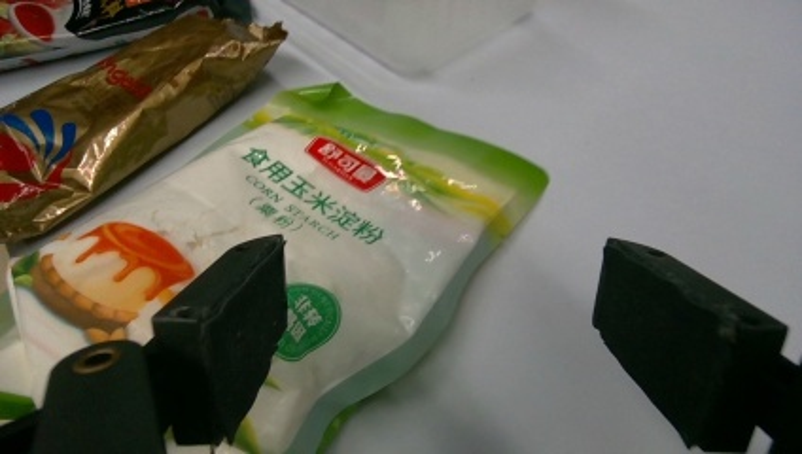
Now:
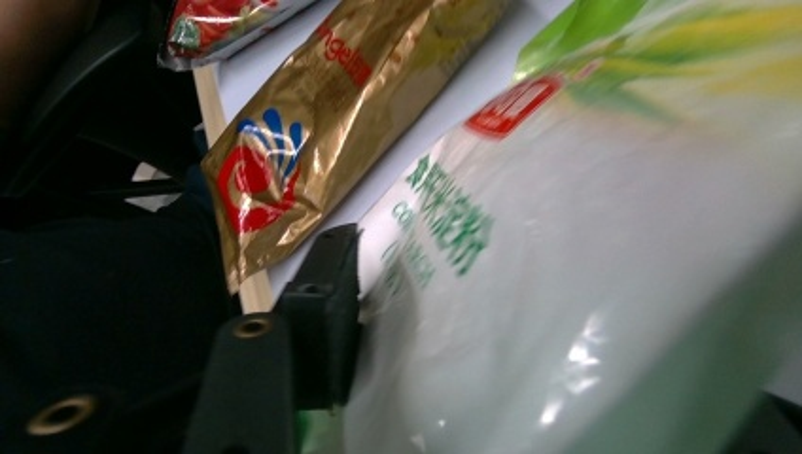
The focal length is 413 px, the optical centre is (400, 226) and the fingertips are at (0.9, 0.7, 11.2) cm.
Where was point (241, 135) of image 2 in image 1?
[1, 125]
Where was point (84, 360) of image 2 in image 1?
out of view
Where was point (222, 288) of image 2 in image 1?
out of view
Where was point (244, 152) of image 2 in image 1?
[4, 139]
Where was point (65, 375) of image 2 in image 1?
out of view
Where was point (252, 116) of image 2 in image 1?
[17, 112]
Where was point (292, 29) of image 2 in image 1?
[63, 68]
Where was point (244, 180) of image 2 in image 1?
[1, 161]
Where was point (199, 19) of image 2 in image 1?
out of view
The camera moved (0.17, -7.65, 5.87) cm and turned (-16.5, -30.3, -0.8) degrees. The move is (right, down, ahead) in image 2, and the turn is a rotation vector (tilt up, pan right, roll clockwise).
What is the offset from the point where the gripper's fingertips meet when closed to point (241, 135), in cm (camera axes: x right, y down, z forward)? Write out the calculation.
Match in image 1: (1, 125)
Lens distortion: small
Without the rotation = (1, 125) rotated by (16.5, 30.3, 0.8) degrees = (283, 30)
Shift in y = 30 - 135 = -105 px
Pixels from centre = 30 - 226 = -196 px
Depth = (focal length * move down - pixels from centre * move ahead) / shift = (413 * (-7.65) - (-196) * 5.87) / (-105) = (-3159.45 - (-1150.52)) / (-105) = -2008.93 / (-105) = 19.1 cm
Right of the camera = (x - centre x) * depth / focal length = (241 - 400) * 19.1 / 413 = -7.4 cm
Down from the camera = (y - centre y) * depth / focal length = (135 - 226) * 19.1 / 413 = -4.2 cm
Offset = (right, down, depth) - fingertips = (-7.4, -4.2, 19.1) - (0.9, 0.7, 11.2) = (-8.3, -4.9, 7.9) cm
Between the fingers? no
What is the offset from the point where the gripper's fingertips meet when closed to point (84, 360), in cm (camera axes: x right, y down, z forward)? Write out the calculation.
Match in image 1: out of view, so can't triangulate
Depth ~ 22.4 cm
Right of the camera ~ -17.4 cm
Down from the camera ~ 7.3 cm
Offset = (right, down, depth) - fingertips = (-17.4, 7.3, 22.4) - (0.9, 0.7, 11.2) = (-18.3, 6.6, 11.2) cm
Between the fingers? no
